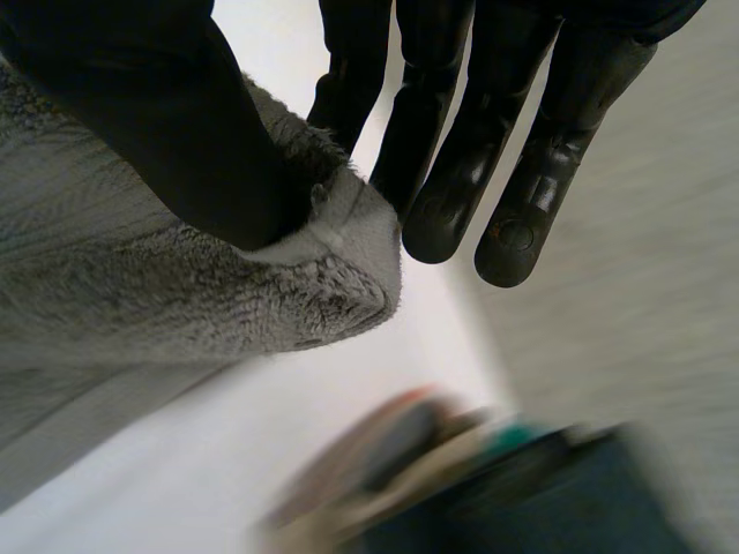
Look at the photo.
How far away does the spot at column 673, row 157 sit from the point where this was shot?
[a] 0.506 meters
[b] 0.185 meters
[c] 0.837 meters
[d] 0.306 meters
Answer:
[a] 0.506 meters
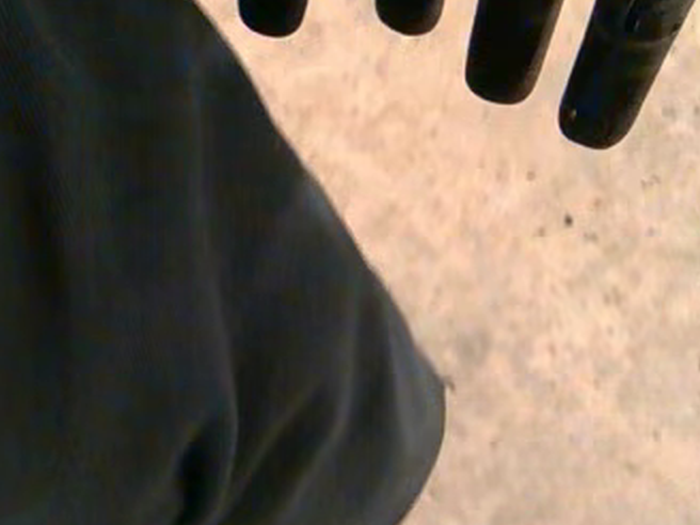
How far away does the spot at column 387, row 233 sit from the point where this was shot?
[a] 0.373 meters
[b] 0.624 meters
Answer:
[b] 0.624 meters
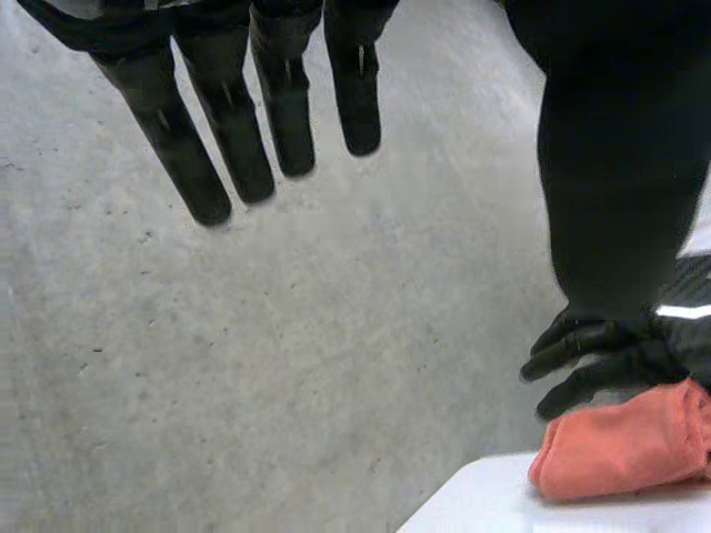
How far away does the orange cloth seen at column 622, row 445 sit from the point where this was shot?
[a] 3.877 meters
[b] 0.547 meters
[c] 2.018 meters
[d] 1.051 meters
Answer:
[b] 0.547 meters
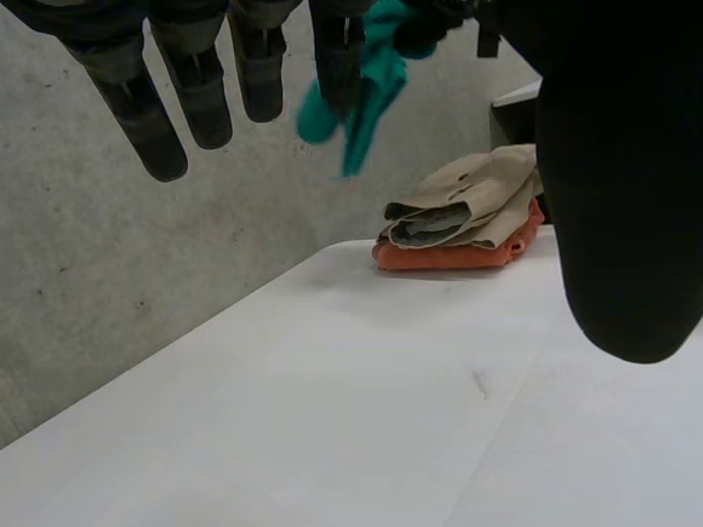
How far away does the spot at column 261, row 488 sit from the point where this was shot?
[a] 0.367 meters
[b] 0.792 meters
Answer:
[a] 0.367 meters
